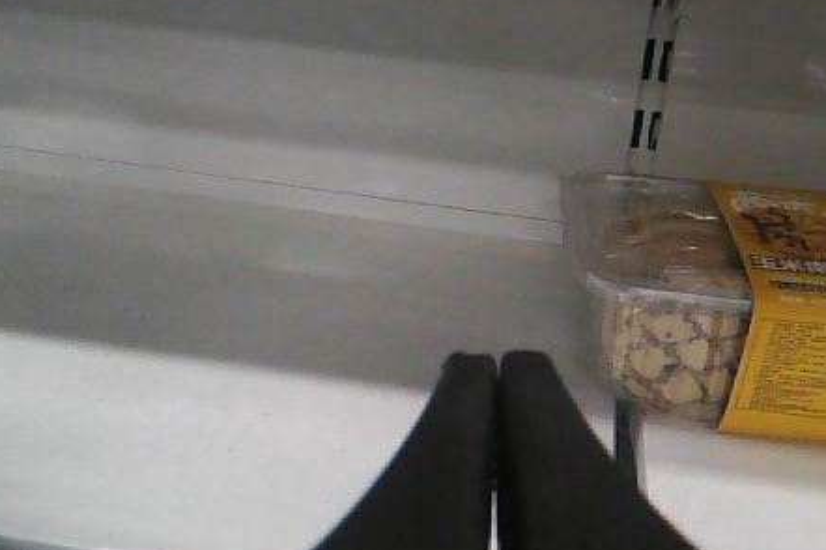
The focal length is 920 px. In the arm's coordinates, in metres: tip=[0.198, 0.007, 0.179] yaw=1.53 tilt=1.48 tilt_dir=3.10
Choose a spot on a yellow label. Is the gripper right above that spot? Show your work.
Yellow label: pixel (797, 313)
Where the gripper would land: below the image
Offset right in the image ≈ 0.156 m
Offset up in the image ≈ 0.260 m
Image right, in the arm's axes = (cos(yaw), sin(yaw)) = (cos(1.53), sin(1.53)) = (0.041, 0.999)
Image up, in the arm's axes = (-sin(yaw), cos(yaw)) = (-0.999, 0.041)
Move = offset right × image right + offset up × image up = 0.156 × (0.041, 0.999) + 0.260 × (-0.999, 0.041) = (-0.253, 0.167) m
Target = tip + move = (0.198, 0.007) + (-0.253, 0.167) = (-0.055, 0.174) m
Length of the move = √((-0.253)² + 0.167²) = 0.303 m
Lined up (within 0.02 m)? 0.303 ≥ 0.02, so no
